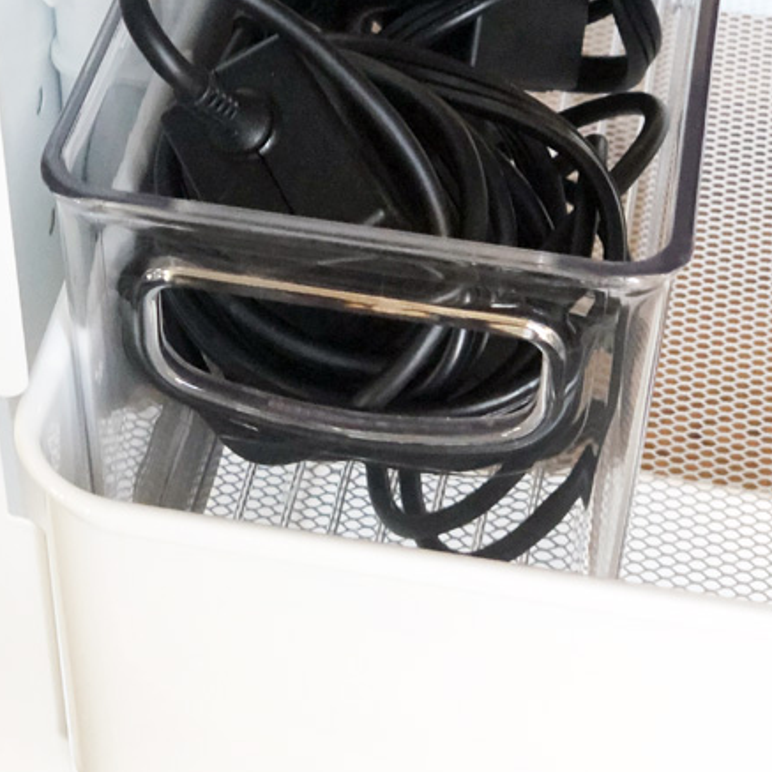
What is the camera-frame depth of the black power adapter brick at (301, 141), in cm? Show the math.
Edge pixels: (164, 118), (401, 225)
Real size across the line of sight ≈ 6.2 cm
Apparent size = √((401 - 164)² + (225 - 118)²) = 260 px
Focal length ≈ 1700 px
Depth = focal length · real size / apparent size = 1700 · 6.2 / 260 = 40.5 cm
